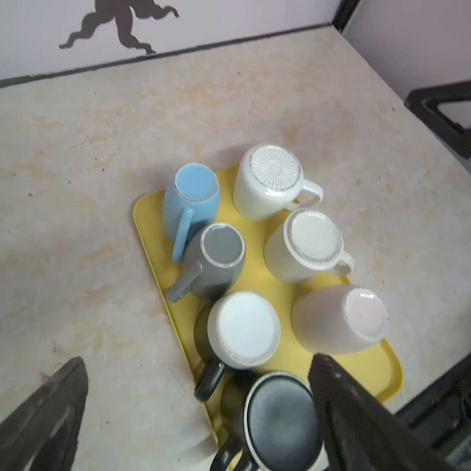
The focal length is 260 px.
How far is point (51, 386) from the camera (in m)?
0.08
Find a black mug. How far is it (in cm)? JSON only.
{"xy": [269, 417], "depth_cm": 24.4}
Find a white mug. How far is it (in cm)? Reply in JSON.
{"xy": [269, 182], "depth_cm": 36.3}
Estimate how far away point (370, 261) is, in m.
0.44
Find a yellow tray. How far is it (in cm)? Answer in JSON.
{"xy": [374, 367], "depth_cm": 36.6}
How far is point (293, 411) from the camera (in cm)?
25.0
